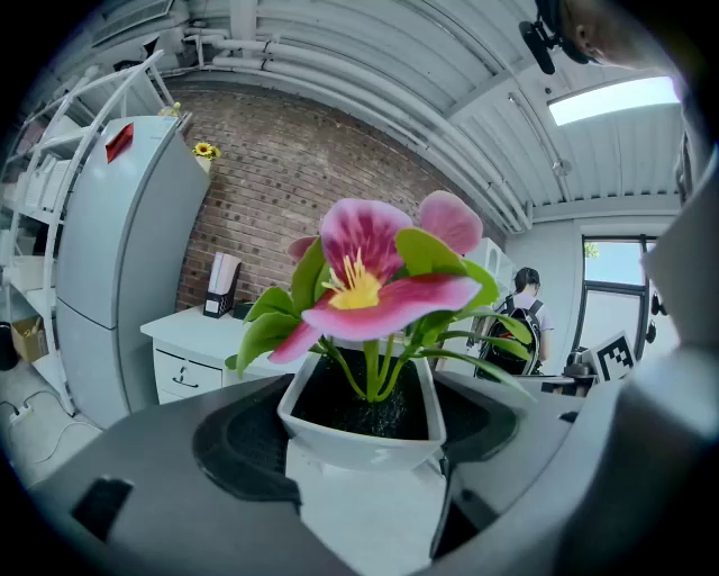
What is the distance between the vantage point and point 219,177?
0.842m

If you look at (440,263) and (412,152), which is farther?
(412,152)

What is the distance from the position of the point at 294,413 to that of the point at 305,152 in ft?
4.978

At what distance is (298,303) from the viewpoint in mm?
83

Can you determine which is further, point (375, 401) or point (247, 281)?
point (247, 281)

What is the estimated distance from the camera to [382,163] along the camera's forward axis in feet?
4.261

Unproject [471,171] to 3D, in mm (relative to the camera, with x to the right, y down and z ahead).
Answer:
(1160, -1221, 1385)

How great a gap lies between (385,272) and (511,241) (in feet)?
10.400

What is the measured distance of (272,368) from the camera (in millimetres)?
530

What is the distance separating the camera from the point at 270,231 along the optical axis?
1017 mm

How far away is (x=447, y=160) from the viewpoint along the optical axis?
138.7cm

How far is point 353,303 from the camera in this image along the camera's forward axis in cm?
7.9

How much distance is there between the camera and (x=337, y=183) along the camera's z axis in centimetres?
116.5

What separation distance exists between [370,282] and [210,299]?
980 millimetres

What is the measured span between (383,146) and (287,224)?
3.776 feet

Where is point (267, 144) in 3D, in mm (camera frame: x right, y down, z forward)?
(-684, -1061, 939)

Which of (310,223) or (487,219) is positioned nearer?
(310,223)

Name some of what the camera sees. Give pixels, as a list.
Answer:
- white pot (361, 433)
